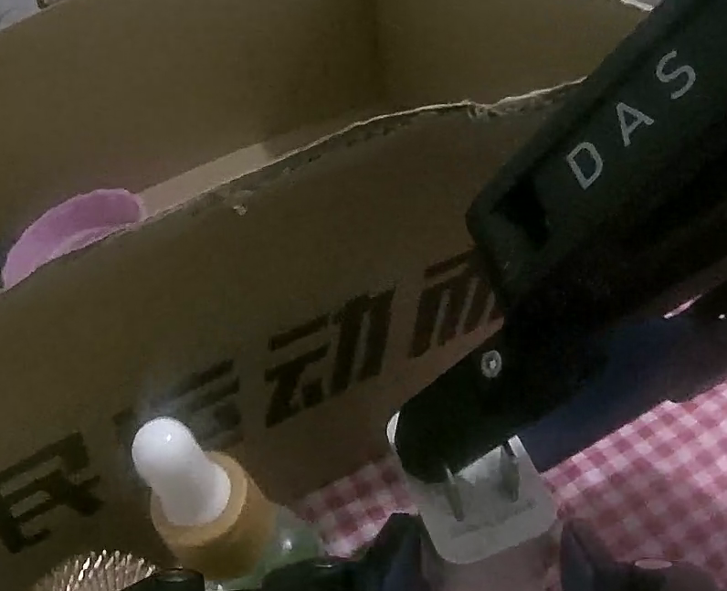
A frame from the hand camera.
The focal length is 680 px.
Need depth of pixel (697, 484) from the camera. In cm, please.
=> About 17.7 cm.
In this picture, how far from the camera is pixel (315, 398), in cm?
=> I'd estimate 17.3 cm.
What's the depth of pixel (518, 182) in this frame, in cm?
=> Roughly 8.9 cm from the viewpoint.
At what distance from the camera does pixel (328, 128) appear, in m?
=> Looks like 0.352 m.
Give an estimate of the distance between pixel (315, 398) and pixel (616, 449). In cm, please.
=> I'd say 9.1 cm.
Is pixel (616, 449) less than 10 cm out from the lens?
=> no
